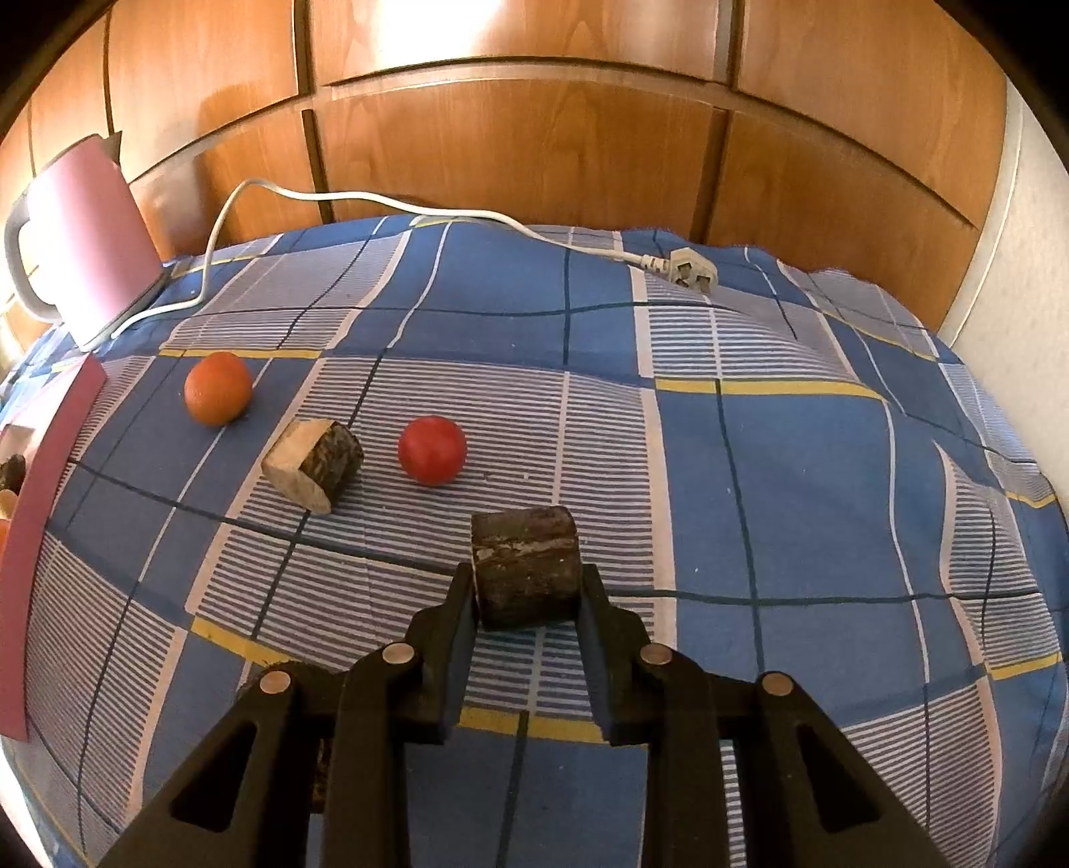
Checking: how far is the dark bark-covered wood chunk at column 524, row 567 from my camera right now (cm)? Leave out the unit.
10.2
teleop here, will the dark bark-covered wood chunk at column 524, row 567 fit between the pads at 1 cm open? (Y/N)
N.
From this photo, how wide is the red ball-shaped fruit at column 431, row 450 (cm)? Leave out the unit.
2.5
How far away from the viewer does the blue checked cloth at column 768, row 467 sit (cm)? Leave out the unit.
15.8
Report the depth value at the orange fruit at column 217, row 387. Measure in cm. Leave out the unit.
15.2
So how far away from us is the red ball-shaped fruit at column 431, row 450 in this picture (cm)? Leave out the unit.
13.9
